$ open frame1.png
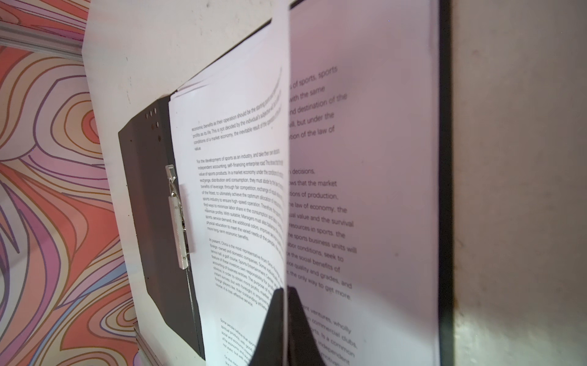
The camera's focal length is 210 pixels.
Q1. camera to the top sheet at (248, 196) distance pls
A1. 15.4 centimeters

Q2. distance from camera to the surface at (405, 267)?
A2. 9.1 centimeters

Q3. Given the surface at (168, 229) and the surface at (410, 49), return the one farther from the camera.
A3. The surface at (168, 229)

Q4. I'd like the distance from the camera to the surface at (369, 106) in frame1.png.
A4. 9.0 centimeters

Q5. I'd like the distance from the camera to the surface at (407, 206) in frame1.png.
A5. 8.7 centimeters

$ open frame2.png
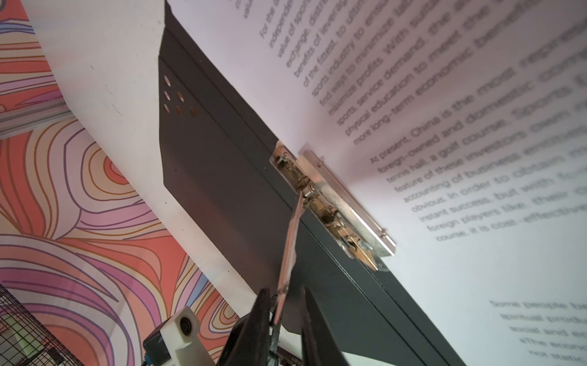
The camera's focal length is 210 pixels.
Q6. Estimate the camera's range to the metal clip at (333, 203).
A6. 12.2 centimeters

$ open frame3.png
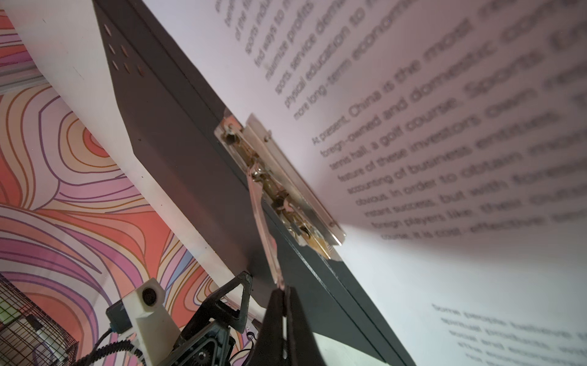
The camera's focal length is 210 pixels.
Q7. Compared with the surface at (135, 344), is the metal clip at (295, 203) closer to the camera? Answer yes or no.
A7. Yes

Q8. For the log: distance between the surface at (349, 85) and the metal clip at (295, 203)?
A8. 6.3 centimeters

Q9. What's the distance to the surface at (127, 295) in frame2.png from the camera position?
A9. 52.5 centimeters

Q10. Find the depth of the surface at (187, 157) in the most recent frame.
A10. 17.7 centimeters

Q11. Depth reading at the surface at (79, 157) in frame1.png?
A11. 54.5 centimeters

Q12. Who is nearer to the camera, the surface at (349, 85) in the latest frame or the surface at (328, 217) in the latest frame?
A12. The surface at (349, 85) in the latest frame

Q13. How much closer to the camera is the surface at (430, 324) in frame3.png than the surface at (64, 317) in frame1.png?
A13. 41.0 centimeters

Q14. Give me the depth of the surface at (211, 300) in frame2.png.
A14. 62.2 centimeters

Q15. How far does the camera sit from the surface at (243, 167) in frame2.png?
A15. 16.5 centimeters

